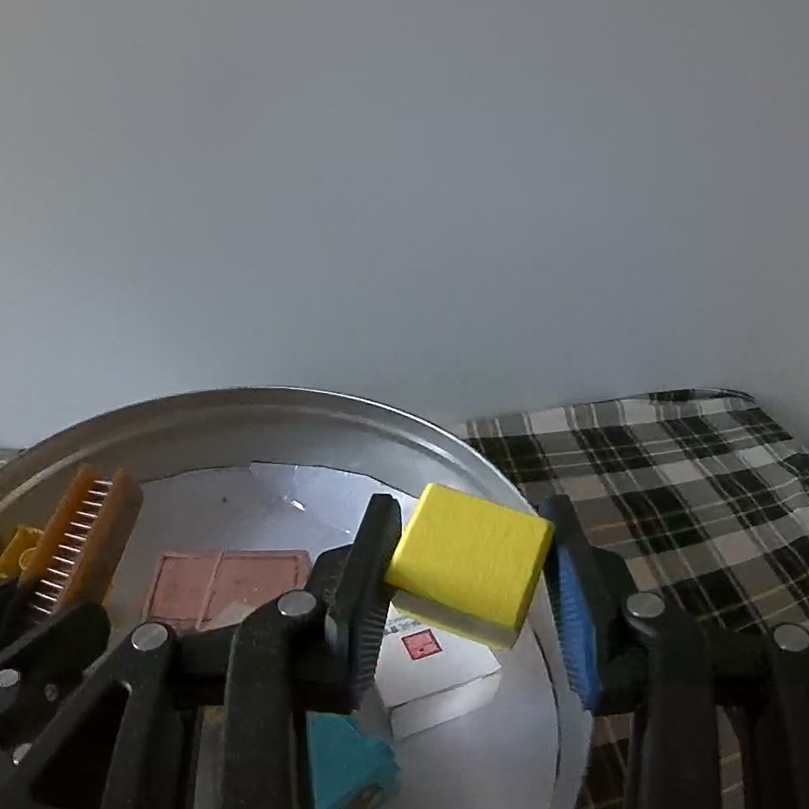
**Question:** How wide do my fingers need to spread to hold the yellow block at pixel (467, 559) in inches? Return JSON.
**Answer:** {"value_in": 1.1}

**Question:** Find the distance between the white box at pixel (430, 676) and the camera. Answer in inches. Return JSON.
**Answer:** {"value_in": 5.6}

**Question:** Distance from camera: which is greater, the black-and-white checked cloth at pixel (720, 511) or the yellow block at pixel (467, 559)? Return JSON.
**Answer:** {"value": "black-and-white checked cloth"}

